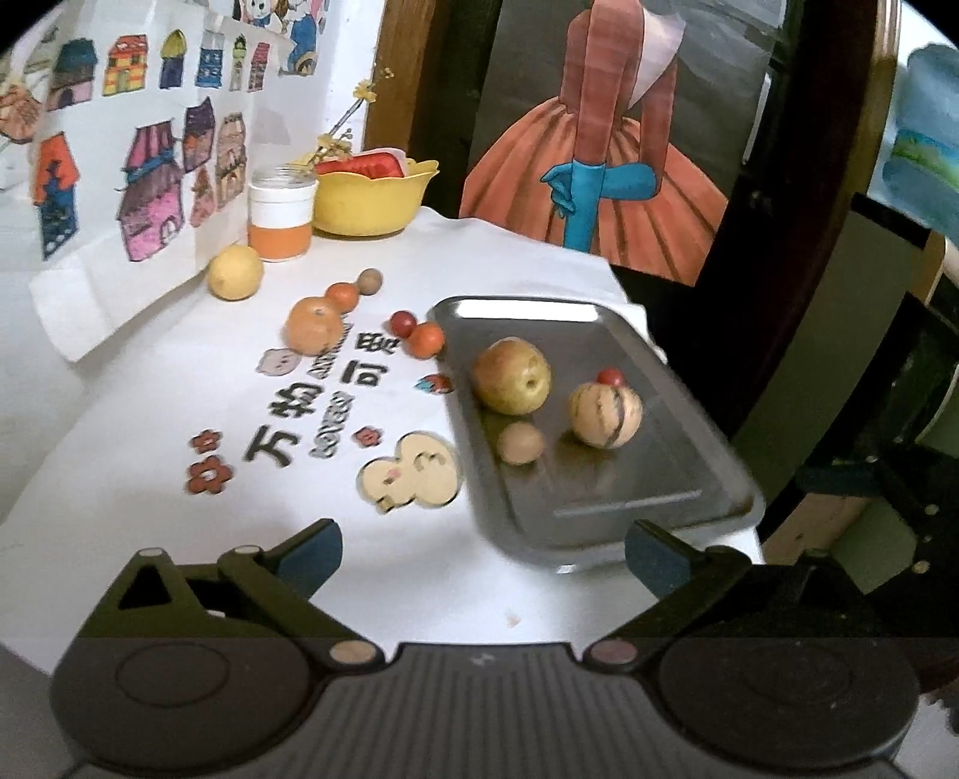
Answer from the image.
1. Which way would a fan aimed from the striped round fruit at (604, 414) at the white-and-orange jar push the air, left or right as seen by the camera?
Left.
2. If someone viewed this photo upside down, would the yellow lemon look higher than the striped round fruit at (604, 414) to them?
No.
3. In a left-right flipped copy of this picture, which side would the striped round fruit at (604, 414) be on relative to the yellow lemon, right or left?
Left.
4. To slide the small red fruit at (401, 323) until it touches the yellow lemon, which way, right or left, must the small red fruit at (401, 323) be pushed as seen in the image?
Left.
